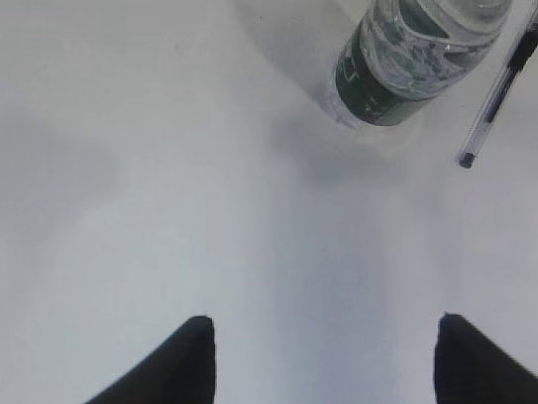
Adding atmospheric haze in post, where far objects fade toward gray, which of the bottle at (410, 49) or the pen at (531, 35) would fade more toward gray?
the pen

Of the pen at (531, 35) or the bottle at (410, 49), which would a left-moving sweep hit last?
the bottle

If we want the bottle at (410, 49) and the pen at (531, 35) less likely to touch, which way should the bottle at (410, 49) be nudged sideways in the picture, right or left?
left

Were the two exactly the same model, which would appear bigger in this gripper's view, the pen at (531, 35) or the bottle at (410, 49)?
the bottle

